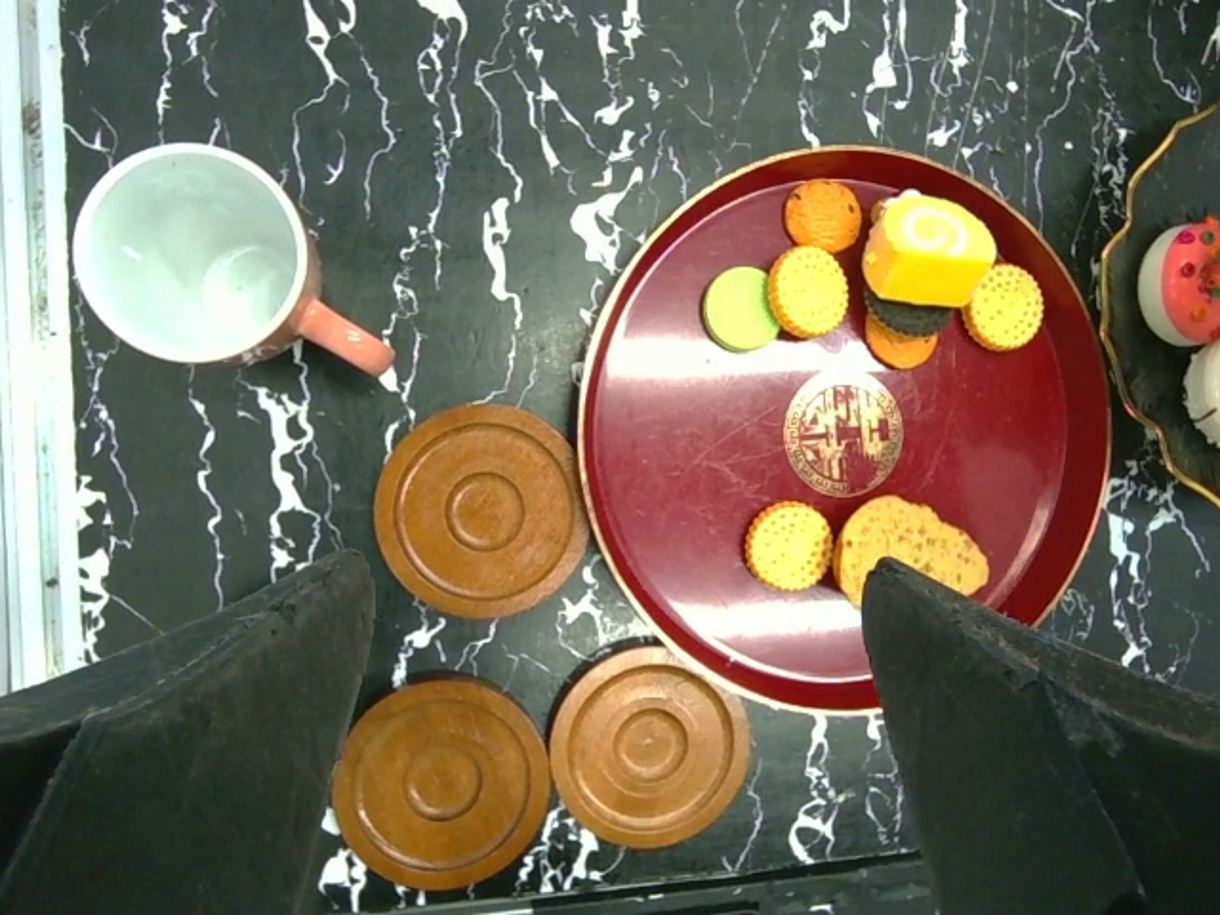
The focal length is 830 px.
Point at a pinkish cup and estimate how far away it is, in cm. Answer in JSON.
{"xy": [197, 258], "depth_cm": 37.4}
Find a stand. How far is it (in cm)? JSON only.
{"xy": [1137, 229], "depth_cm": 45.7}
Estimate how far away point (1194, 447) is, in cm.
47.4
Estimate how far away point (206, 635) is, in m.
0.101
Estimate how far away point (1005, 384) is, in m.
0.474
